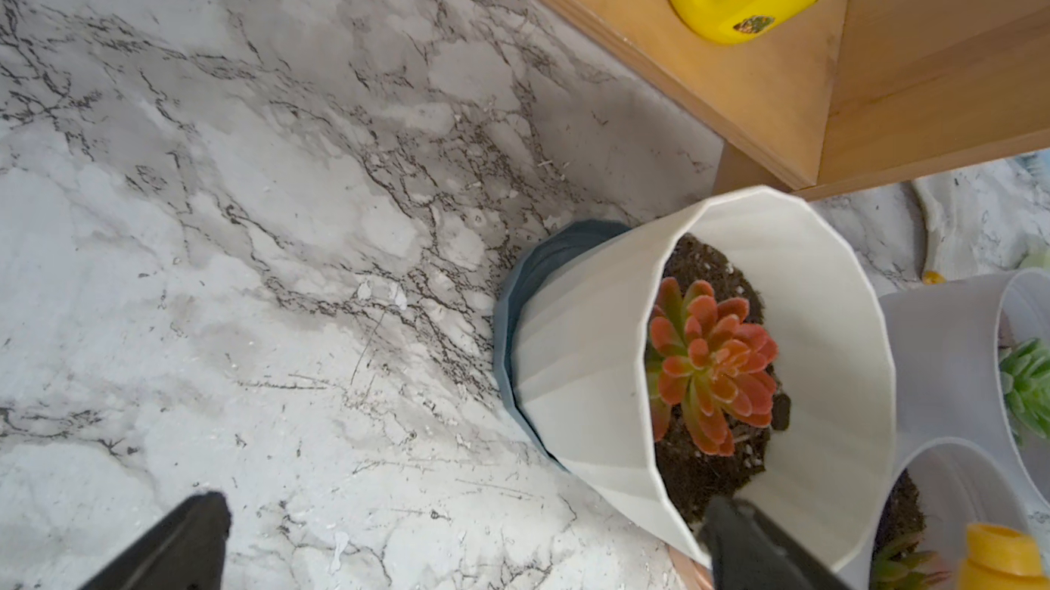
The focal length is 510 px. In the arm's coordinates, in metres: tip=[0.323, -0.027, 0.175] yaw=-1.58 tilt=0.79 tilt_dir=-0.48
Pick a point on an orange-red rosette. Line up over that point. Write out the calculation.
Orange-red rosette: pixel (708, 361)
Spot straight below the gripper: (323, 421)
Error right in the picture ≈ 0.130 m
Error up in the picture ≈ 0.026 m
Picture right, in the arm's axes = (cos(yaw), sin(yaw)) = (cos(-1.58), sin(-1.58)) = (-0.009, -1.000)
Picture up, in the arm's axes = (-sin(yaw), cos(yaw)) = (1.000, -0.009)
Move = error right × picture right + error up × picture up = 0.130 × (-0.009, -1.000) + 0.026 × (1.000, -0.009) = (0.025, -0.130) m
Target = tip + move = (0.323, -0.027) + (0.025, -0.130) = (0.348, -0.157) m
Distance to move = √(0.025² + (-0.130)²) = 0.132 m
Lined up already (within 0.02 m)? 0.132 ≥ 0.02, so no
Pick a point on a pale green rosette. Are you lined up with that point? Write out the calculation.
Pale green rosette: pixel (1039, 383)
Spot straight below the gripper: (323, 421)
Error right in the picture ≈ 0.381 m
Error up in the picture ≈ 0.012 m
Picture right, in the arm's axes = (cos(yaw), sin(yaw)) = (cos(-1.58), sin(-1.58)) = (-0.009, -1.000)
Picture up, in the arm's axes = (-sin(yaw), cos(yaw)) = (1.000, -0.009)
Move = error right × picture right + error up × picture up = 0.381 × (-0.009, -1.000) + 0.012 × (1.000, -0.009) = (0.009, -0.381) m
Target = tip + move = (0.323, -0.027) + (0.009, -0.381) = (0.332, -0.408) m
Distance to move = √(0.009² + (-0.381)²) = 0.381 m
Lined up (within 0.02 m)? 0.381 ≥ 0.02, so no
